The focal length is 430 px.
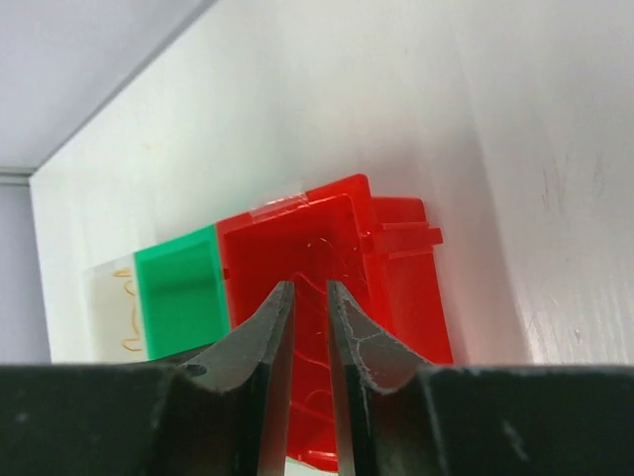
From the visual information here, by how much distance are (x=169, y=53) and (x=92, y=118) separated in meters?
0.24

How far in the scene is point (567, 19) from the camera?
0.696ft

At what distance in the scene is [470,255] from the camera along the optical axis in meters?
0.25

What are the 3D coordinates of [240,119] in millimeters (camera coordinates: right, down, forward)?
(-68, -106, 381)

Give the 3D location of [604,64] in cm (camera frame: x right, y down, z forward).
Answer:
(13.7, -8.2, 20.3)

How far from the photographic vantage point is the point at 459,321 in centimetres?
25.6

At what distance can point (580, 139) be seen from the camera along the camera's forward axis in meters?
0.21

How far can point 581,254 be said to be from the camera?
0.21m

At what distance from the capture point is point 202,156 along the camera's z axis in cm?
42.2

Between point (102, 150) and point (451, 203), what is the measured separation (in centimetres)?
50.1

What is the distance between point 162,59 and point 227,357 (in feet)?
1.53

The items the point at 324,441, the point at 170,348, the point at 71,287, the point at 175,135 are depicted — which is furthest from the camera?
the point at 71,287

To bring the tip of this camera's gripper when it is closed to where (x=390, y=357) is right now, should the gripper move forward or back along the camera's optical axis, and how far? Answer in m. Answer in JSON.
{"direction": "back", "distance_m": 0.068}

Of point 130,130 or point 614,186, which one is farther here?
point 130,130

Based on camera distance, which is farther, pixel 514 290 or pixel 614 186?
pixel 514 290

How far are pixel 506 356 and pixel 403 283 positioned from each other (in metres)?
0.08

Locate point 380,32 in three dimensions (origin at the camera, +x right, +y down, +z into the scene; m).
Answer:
(0.042, -0.136, 0.282)

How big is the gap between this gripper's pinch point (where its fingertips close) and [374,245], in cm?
6.4

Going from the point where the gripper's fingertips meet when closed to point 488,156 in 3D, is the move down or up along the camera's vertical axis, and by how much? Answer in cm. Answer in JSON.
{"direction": "up", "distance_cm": 6.3}

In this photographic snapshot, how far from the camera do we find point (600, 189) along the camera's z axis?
0.21 m

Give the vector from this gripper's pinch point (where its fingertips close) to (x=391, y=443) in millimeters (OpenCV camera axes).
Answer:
(12, 8, -97)

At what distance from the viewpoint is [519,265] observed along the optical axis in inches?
9.16

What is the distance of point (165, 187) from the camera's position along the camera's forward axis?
47.3 cm

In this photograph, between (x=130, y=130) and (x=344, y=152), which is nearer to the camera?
(x=344, y=152)

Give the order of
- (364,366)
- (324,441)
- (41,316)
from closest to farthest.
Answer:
(364,366), (324,441), (41,316)

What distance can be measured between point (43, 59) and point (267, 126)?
1.047 ft

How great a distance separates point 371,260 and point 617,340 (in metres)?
0.12
